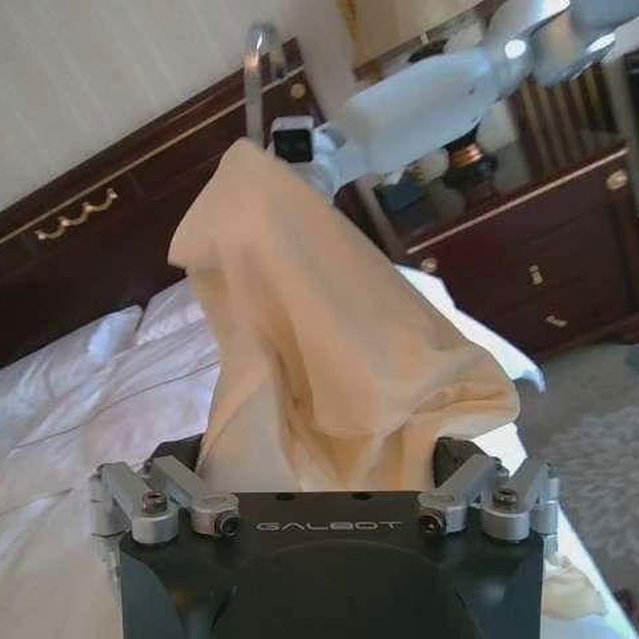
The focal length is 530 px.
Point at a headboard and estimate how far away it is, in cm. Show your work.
Position in the image: (73, 253)
Opposite edges: (49, 184), (122, 306)
Apparent size = sqrt((122 - 49)**2 + (306 - 184)**2) = 142 px
Real size ~ 52.1 cm
Distance = focal length * real size / apparent size = 530 * 52.1 / 142 = 194.5 cm
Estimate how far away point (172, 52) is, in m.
1.747
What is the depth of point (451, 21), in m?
1.379
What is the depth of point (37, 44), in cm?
174.7
